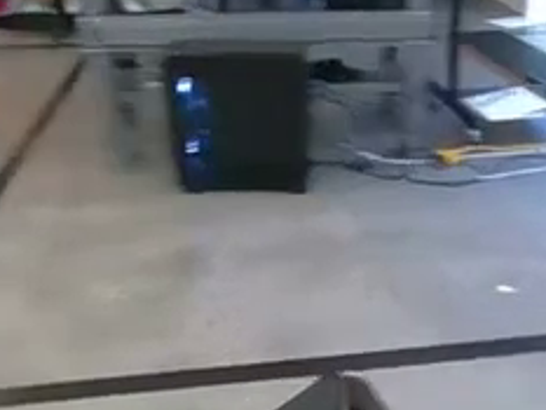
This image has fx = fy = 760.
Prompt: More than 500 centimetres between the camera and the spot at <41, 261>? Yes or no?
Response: No.

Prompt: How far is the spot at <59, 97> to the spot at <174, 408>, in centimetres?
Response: 247.6 centimetres.

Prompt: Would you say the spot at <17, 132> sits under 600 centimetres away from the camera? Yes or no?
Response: Yes.

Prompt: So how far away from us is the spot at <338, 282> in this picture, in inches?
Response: 83.0 inches.

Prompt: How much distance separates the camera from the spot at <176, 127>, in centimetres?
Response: 267.7 centimetres.

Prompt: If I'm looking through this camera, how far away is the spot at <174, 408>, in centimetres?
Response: 166.3 centimetres.

